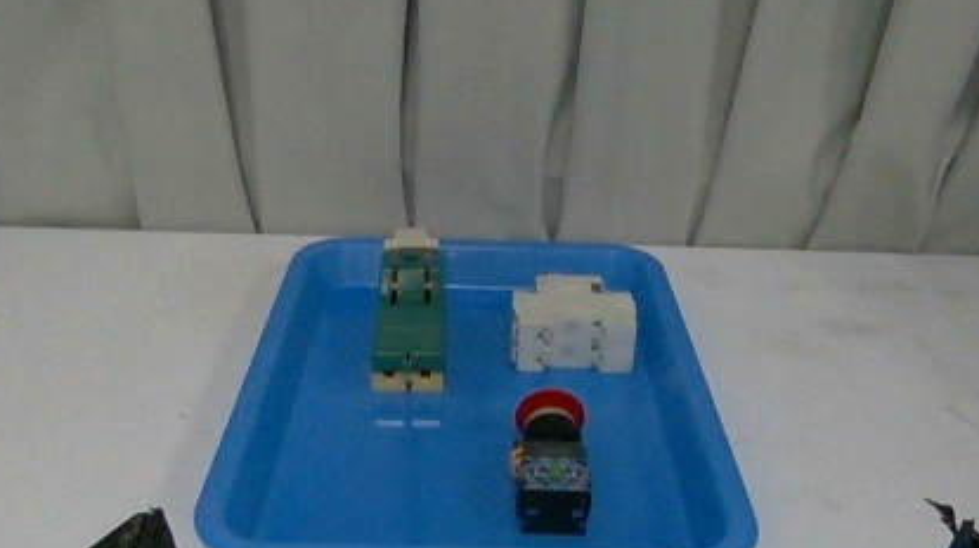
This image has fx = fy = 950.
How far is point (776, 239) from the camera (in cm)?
76.3
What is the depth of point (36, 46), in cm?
68.2
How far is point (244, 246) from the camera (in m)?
0.755
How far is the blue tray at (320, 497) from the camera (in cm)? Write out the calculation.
True size ≈ 26.4 cm
Edge pixels: (237, 401), (719, 418)
Size in pixels = √((719 − 237)² + (418 − 401)²) = 482 px
Distance from the camera = focal length × true size ÷ size in pixels = 950 × 26.4 ÷ 482 = 52.0 cm
